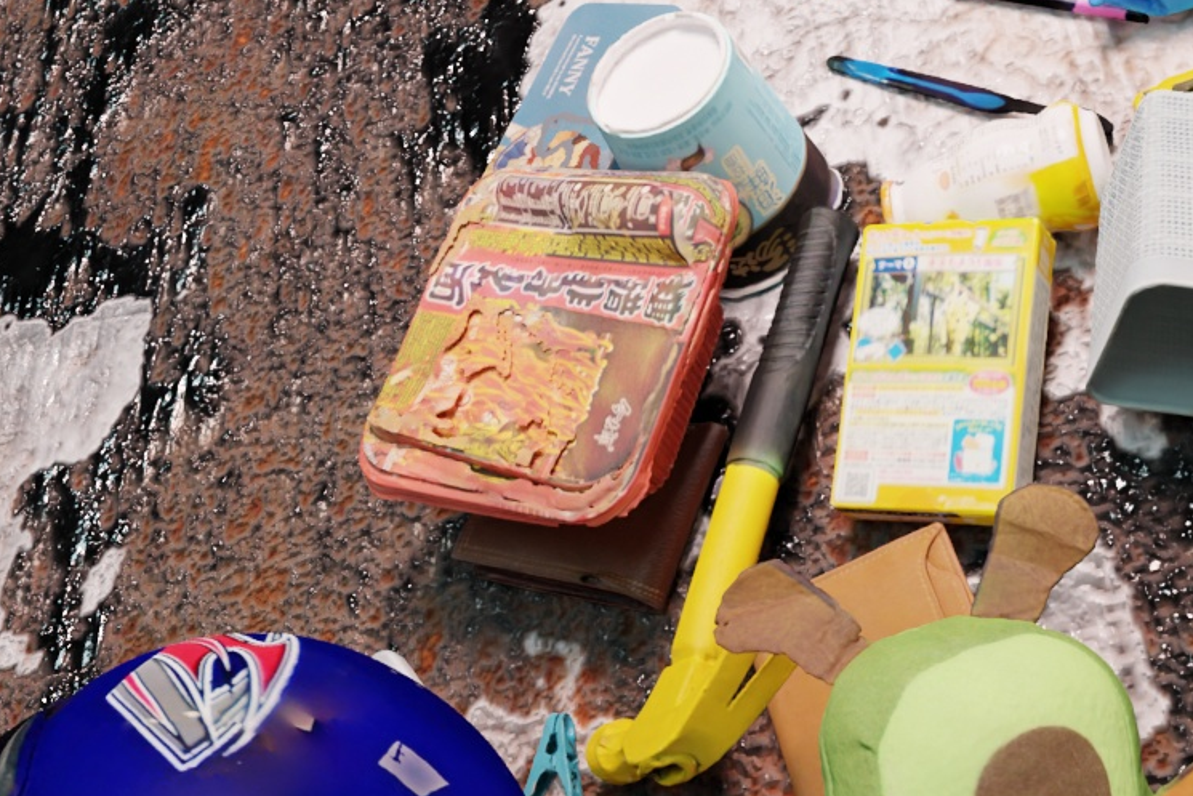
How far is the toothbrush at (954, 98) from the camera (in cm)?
78.2
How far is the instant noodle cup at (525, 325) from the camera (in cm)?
72.1
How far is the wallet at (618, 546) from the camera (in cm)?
74.7
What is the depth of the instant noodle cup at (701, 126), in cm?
76.3
